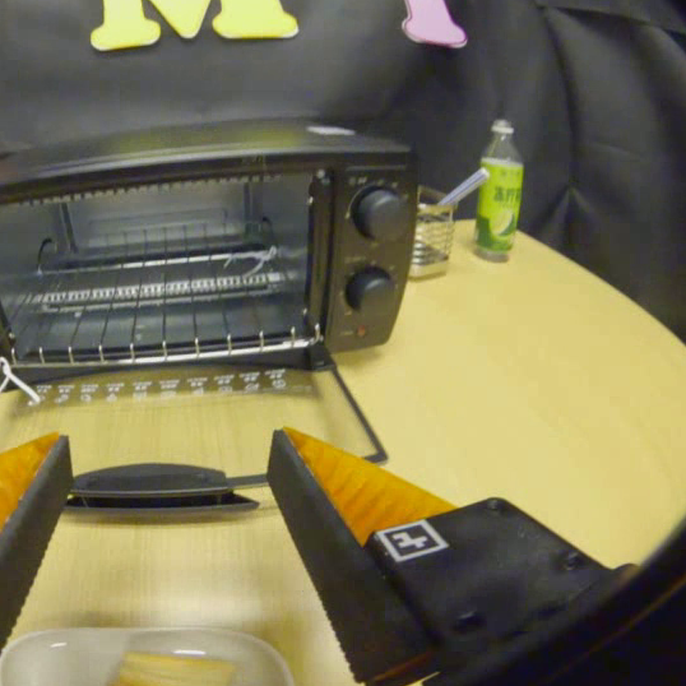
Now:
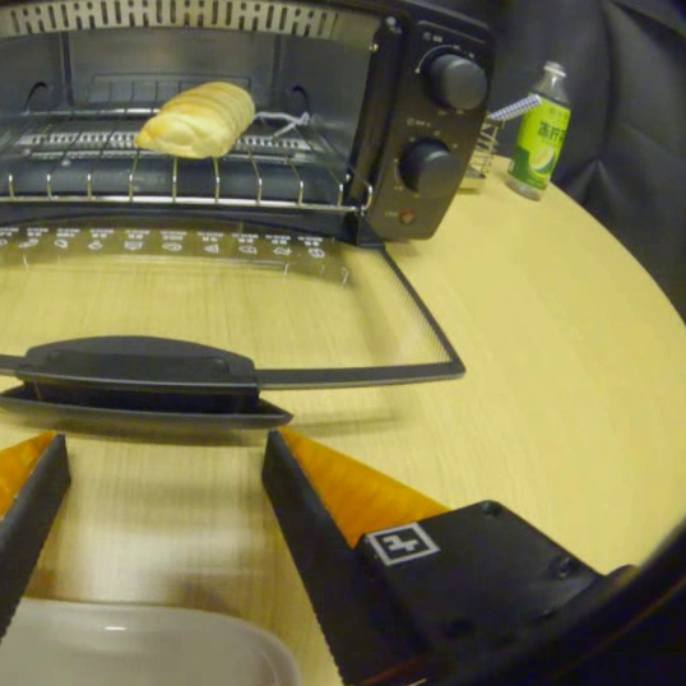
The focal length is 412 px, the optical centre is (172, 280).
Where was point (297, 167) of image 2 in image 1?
[271, 297]
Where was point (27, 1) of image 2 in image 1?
[29, 199]
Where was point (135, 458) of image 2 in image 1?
[160, 542]
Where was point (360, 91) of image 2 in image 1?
[306, 236]
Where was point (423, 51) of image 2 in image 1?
[351, 195]
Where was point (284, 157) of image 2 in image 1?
[259, 290]
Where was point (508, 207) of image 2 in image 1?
[474, 279]
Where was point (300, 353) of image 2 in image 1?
hidden
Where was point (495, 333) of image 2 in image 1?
[448, 413]
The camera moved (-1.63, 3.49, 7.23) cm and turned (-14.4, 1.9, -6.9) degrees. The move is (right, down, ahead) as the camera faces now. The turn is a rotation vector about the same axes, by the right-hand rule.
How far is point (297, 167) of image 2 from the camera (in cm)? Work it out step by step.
In image 1: (271, 297)
Lens distortion: too large to triangulate
Estimated depth: about 26.4 cm
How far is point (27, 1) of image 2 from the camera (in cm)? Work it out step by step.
In image 1: (29, 199)
Lens distortion: too large to triangulate
Estimated depth: about 15.0 cm
